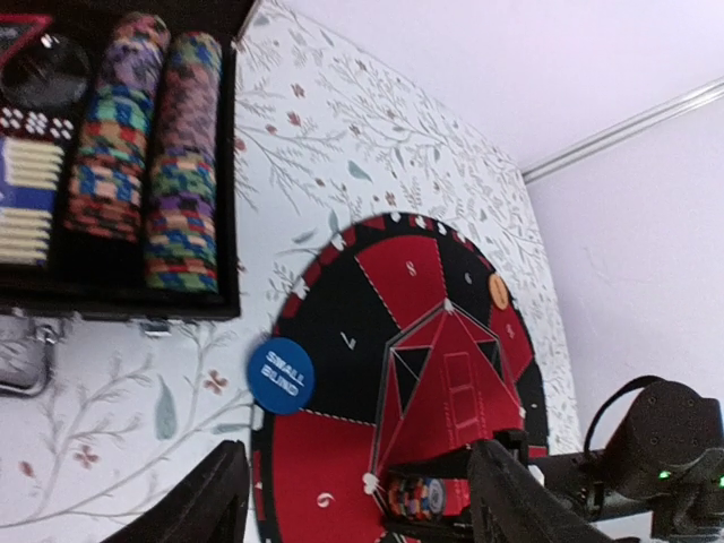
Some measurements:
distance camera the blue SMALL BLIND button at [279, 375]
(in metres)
About 0.233 metres from the camera.

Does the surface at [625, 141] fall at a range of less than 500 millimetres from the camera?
no

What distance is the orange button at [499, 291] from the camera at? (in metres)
The camera is 0.495 metres from the orange button at [499, 291].

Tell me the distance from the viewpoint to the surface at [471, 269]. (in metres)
About 0.458 metres from the camera.

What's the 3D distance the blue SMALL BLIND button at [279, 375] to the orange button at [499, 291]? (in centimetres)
35.6 centimetres

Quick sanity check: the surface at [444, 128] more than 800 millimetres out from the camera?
no

